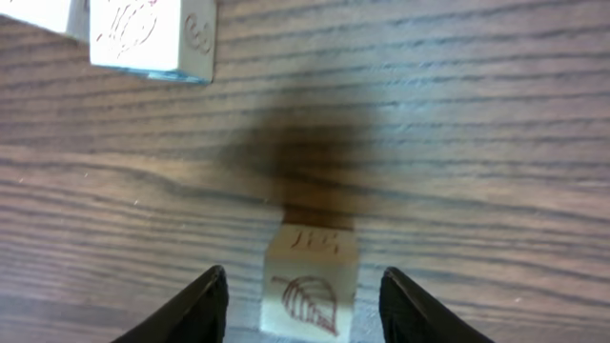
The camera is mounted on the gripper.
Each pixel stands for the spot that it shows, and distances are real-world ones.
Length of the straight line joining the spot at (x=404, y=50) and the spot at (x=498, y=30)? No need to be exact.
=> 3 cm.
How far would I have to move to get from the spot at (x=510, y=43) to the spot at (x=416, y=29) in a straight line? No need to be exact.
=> 3 cm.
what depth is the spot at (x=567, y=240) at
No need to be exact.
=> 12 cm.
